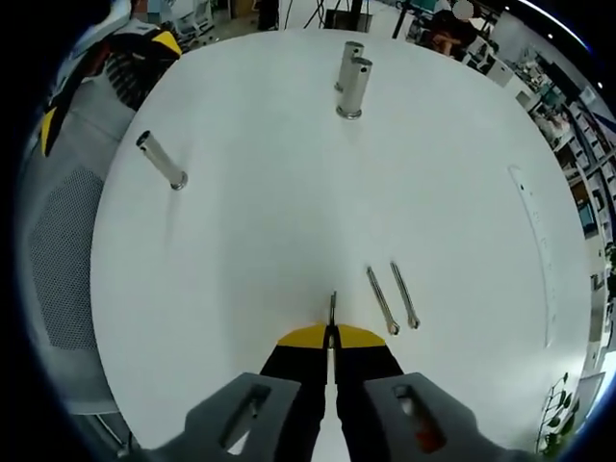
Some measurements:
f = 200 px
* **foreground pick, the surface at (224, 137) vs the surface at (462, 372):** The surface at (462, 372).
* **the surface at (308, 83) compared to the surface at (399, 308), nearer:** The surface at (399, 308).
* **the surface at (157, 240) camera range:** 13.0 centimetres.
* **the surface at (462, 252) observed depth:** 14.9 centimetres.
* **distance from camera to the cotter pin at pixel (332, 306):** 12.8 centimetres.
* **real distance the cotter pin at pixel (332, 306) to the surface at (399, 308):** 4.9 centimetres.
* **the surface at (320, 214) depth (from camera):** 14.7 centimetres.
* **range the surface at (320, 214) to the surface at (462, 252):** 12.9 centimetres.
